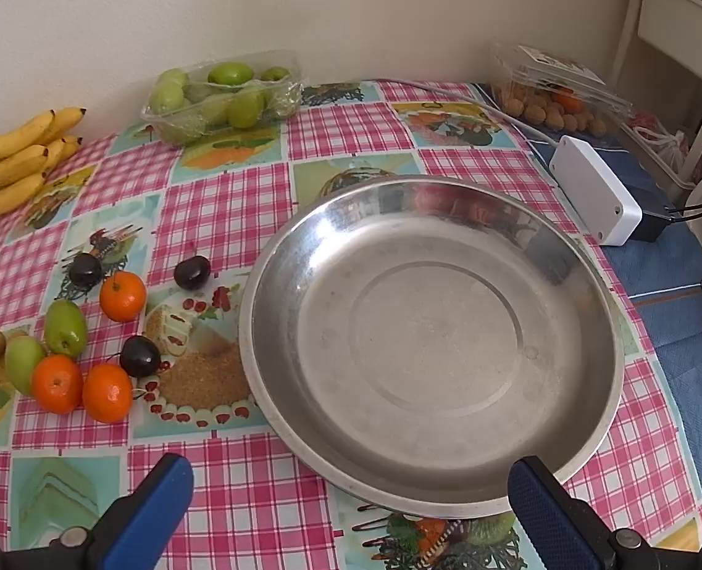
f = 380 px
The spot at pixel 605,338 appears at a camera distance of 20.0 cm.
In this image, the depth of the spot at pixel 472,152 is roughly 36.2 cm.
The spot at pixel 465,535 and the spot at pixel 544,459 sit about 5.9 cm from each other.
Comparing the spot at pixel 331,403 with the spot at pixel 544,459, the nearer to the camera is the spot at pixel 544,459.
